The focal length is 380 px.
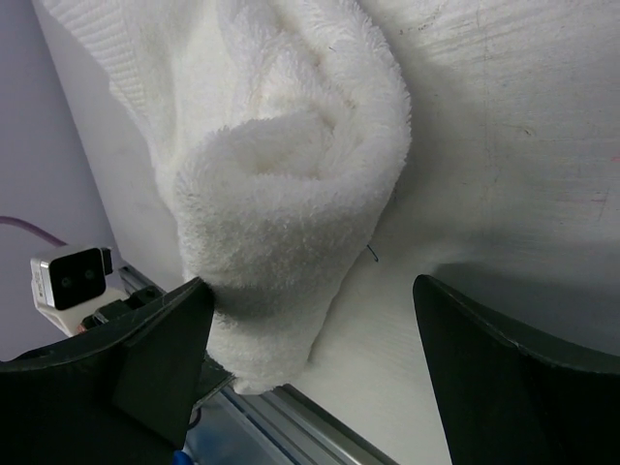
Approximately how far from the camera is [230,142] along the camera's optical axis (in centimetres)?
10.7

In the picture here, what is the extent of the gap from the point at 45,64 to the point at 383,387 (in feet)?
2.469

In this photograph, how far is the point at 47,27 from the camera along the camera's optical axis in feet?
1.889

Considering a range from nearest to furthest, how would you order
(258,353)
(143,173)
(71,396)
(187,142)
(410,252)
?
(71,396)
(410,252)
(258,353)
(187,142)
(143,173)

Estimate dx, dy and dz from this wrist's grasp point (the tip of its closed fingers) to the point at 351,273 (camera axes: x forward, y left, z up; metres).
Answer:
(0.041, -0.018, 0.000)

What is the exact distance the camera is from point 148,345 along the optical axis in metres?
0.090

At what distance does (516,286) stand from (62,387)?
0.406 ft

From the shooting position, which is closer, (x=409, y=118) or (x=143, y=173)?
(x=409, y=118)

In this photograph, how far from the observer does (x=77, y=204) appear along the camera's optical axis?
0.692 metres

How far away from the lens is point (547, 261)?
0.372 feet

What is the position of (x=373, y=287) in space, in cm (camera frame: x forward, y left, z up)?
(18.1, -2.6, -2.3)

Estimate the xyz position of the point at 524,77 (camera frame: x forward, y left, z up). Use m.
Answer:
(0.102, -0.056, 0.044)

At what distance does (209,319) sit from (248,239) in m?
0.046

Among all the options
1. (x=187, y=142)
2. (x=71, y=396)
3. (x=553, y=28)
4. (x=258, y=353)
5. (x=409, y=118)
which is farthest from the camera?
(x=187, y=142)

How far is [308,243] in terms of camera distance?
113 mm

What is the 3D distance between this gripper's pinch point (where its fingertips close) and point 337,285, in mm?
18

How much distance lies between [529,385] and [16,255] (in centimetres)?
80.1

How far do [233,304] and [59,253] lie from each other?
0.719 feet

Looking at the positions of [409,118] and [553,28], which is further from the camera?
[409,118]

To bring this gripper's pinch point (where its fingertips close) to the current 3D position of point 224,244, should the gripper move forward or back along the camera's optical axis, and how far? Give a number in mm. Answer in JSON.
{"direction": "back", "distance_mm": 37}

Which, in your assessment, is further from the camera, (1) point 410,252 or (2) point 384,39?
(1) point 410,252

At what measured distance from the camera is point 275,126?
0.118 meters

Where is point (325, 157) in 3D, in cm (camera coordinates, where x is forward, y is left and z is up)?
(12.1, -0.2, 2.6)

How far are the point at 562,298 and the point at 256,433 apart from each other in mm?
357

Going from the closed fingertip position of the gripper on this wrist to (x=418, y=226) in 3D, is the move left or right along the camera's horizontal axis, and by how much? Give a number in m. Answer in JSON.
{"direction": "right", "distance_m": 0.040}

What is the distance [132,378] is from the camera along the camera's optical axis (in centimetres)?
8.2

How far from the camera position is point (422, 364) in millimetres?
171
